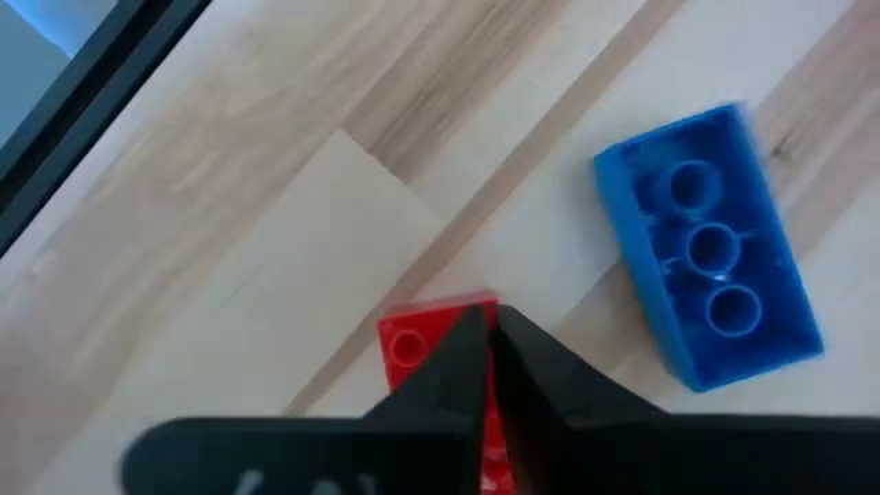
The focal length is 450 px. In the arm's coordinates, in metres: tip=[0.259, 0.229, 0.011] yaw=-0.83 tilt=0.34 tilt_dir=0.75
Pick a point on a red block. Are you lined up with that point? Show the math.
Red block: pixel (414, 325)
Going straight down, the gripper lands at: (484, 311)
Offset right in the picture ≈ -0.018 m
Offset up in the picture ≈ 0.000 m
Picture right, in the arm's axes = (cos(yaw), sin(yaw)) = (cos(-0.83), sin(-0.83)) = (0.675, -0.738)
Picture up, in the arm's axes = (-sin(yaw), cos(yaw)) = (0.738, 0.675)
Move = offset right * picture right + offset up * picture up = -0.018 * (0.675, -0.738) + 0.000 * (0.738, 0.675) = (-0.012, 0.013) m
New position = tip + move = (0.259, 0.229) + (-0.012, 0.013) = (0.247, 0.242) m
Distance to move = sqrt((-0.012)^2 + 0.013^2) = 0.018 m
Lined up (within 0.02 m)? 0.018 < 0.02, so yes
